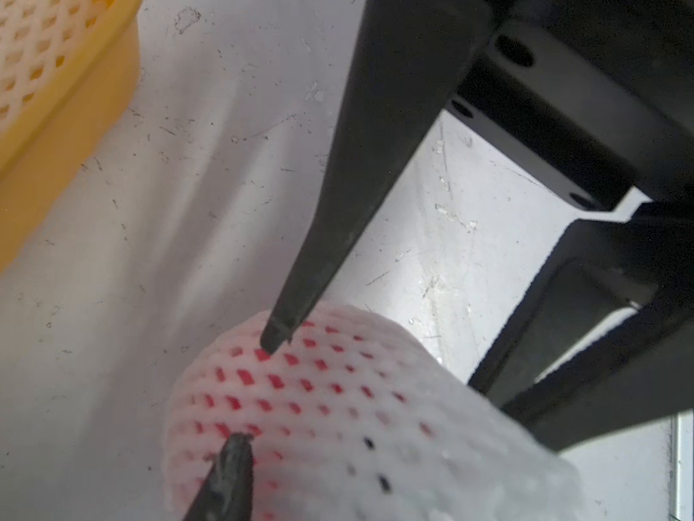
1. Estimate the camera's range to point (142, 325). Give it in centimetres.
~16.3 cm
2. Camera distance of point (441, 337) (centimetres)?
~20.0 cm
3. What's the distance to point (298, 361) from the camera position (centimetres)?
~10.8 cm
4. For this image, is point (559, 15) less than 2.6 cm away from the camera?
No
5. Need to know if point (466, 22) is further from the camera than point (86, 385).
No
